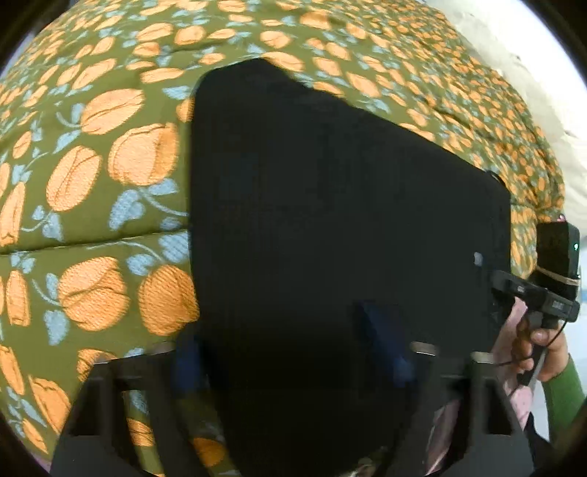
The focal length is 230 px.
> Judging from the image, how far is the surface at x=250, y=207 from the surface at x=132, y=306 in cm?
approx. 8.4 cm
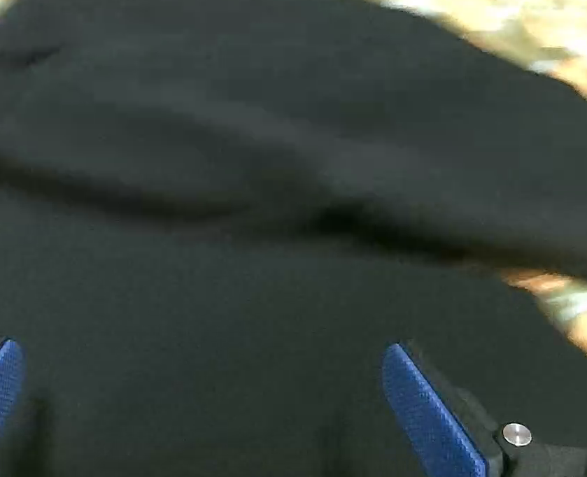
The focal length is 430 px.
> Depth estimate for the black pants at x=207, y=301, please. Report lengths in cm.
approx. 15.3 cm
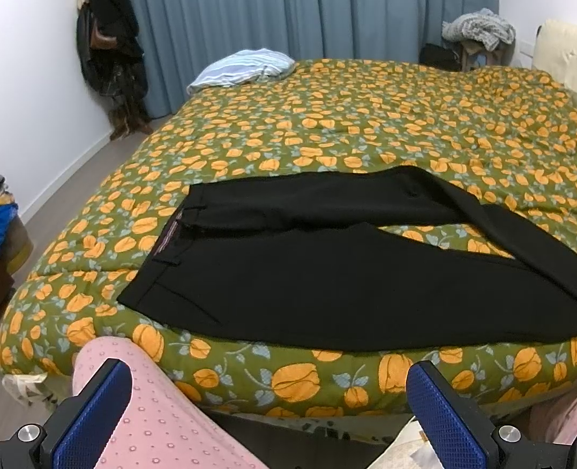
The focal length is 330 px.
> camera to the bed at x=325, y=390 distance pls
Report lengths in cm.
approx. 33.9 cm
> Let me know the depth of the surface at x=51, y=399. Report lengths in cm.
approx. 40.9 cm
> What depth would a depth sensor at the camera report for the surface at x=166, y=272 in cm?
approx. 45.3 cm
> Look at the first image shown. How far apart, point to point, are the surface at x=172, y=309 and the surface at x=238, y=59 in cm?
approx. 23.2 cm
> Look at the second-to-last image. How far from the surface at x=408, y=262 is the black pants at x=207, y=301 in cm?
approx. 8.7 cm
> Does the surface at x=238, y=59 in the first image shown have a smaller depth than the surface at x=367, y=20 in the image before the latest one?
yes
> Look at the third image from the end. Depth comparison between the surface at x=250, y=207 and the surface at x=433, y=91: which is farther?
the surface at x=433, y=91
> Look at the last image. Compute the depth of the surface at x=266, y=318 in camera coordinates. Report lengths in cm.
approx. 39.6 cm
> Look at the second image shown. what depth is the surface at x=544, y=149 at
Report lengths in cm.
approx. 25.2 cm
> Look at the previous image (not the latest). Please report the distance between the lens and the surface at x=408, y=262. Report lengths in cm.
approx. 18.2 cm
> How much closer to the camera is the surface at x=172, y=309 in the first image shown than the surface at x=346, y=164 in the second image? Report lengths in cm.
8.7 cm
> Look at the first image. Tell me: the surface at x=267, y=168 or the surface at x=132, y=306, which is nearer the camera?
the surface at x=132, y=306
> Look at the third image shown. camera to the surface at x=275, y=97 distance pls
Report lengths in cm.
approx. 115.6 cm
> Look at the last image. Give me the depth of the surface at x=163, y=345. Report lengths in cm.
approx. 37.0 cm
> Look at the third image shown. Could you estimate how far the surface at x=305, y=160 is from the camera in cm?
approx. 73.1 cm
